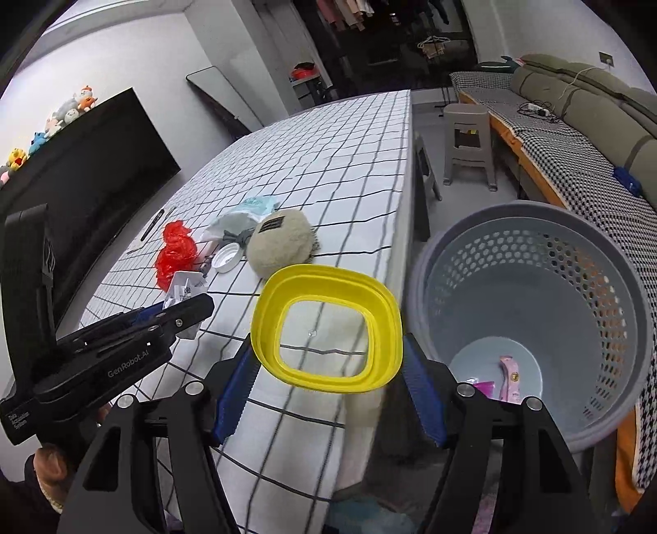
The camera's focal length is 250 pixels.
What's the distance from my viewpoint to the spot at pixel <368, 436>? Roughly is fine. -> 12 centimetres.
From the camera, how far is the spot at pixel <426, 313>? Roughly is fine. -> 20 centimetres.
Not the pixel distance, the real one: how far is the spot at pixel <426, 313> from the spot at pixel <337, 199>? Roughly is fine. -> 17 centimetres.
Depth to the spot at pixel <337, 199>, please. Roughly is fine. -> 29 centimetres.
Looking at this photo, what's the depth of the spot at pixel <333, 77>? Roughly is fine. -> 272 centimetres.
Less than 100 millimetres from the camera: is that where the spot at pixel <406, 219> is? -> No.
